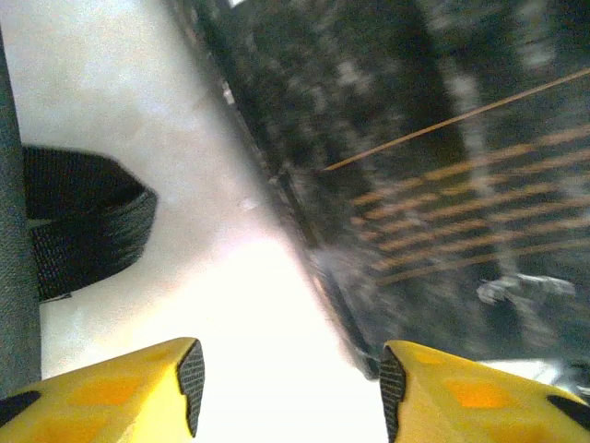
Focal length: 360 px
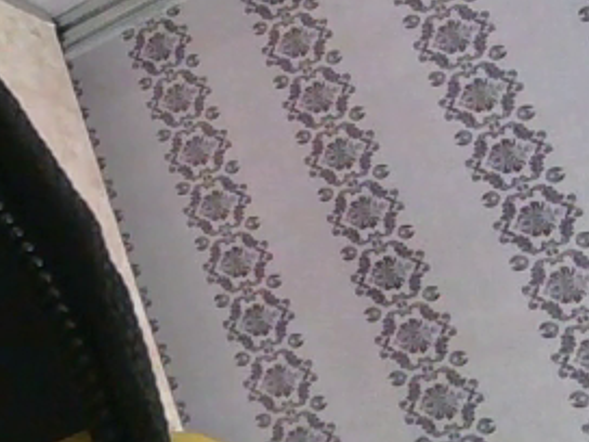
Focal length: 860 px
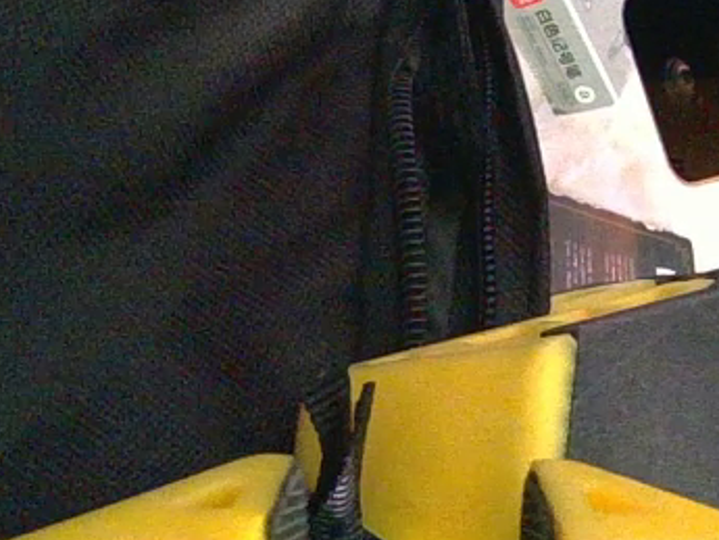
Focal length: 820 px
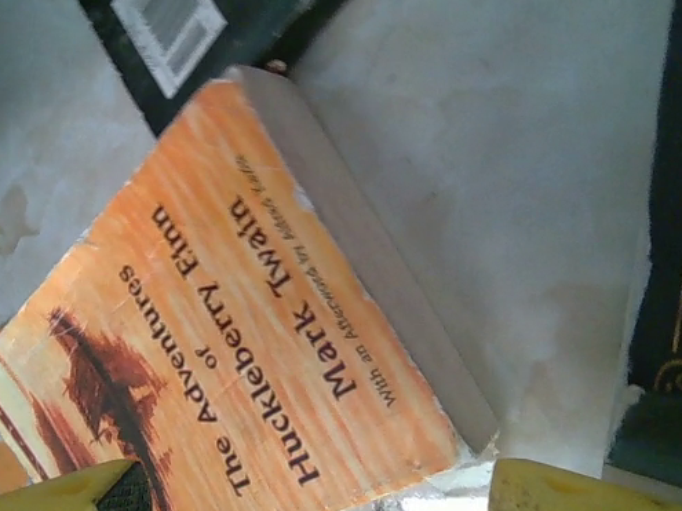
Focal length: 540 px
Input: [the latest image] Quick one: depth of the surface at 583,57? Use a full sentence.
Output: Measured from the camera, the surface at 583,57 is 4.4 inches away.
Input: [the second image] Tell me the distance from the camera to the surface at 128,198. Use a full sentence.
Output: Looking through the camera, the surface at 128,198 is about 34.5 inches away.
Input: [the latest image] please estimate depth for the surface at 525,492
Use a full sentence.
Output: From the lens, the surface at 525,492 is about 3.1 inches away.
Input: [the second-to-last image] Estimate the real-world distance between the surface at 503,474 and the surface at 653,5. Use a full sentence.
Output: The vector from the surface at 503,474 to the surface at 653,5 has a length of 3.9 inches.
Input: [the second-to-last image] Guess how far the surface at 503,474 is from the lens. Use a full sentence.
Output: The camera sees the surface at 503,474 at a depth of 3.9 inches.
